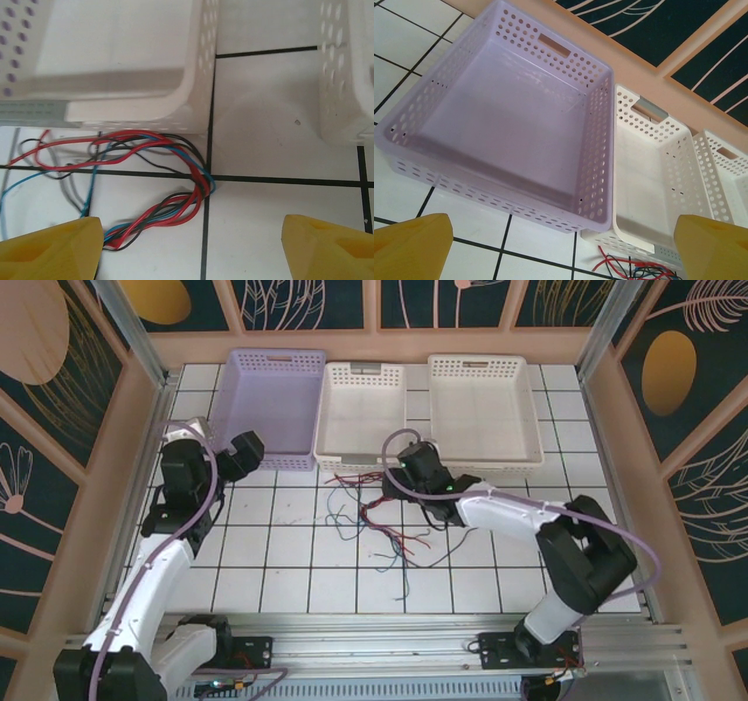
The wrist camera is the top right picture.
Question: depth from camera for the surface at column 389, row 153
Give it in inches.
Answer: The camera is 7.7 inches from the surface at column 389, row 153.

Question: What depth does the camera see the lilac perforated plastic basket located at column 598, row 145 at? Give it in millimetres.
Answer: Estimated at 368 millimetres.

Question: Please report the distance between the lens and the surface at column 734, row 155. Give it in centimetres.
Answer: Approximately 59.7 centimetres.

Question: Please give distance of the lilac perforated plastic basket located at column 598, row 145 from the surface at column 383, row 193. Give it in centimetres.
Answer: It comes to 28.3 centimetres.

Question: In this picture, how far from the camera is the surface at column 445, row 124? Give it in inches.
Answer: About 12.4 inches from the camera.

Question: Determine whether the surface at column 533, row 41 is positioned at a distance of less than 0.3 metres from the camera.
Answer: nope

